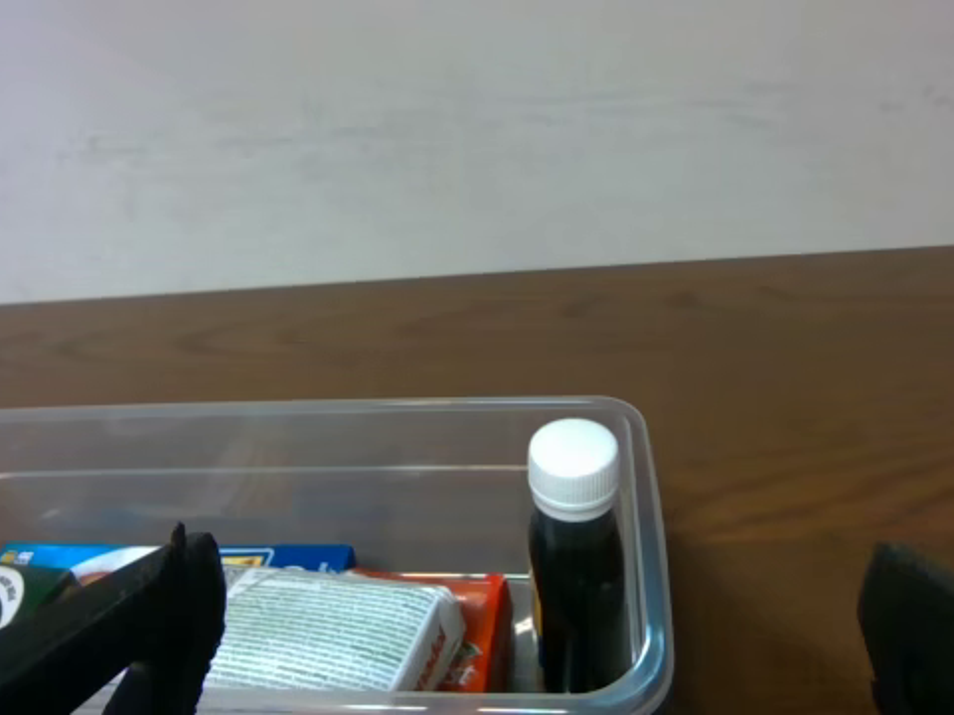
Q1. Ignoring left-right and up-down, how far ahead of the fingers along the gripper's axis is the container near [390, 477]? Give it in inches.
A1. Around 6.3 in forward.

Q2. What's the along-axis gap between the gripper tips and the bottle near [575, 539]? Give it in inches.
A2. 3.3 in ahead.

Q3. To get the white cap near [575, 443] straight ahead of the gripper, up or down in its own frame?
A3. Move down.

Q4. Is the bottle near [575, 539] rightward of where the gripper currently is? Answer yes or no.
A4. Yes.

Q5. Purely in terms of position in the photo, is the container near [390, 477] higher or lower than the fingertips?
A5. The container near [390, 477] is higher in the photo.

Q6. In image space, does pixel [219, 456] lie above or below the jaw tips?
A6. Pixel [219, 456] appears above the jaw tips in the photo.

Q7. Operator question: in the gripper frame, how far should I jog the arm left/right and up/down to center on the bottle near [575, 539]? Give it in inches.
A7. It's 0.4 in right and 2.5 in down.

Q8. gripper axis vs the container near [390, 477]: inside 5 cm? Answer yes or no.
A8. No.

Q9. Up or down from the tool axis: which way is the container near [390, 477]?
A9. Go down.

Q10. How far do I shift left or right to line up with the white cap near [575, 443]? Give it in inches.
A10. About 0.4 in right.

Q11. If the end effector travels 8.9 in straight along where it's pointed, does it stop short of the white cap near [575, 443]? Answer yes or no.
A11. No.

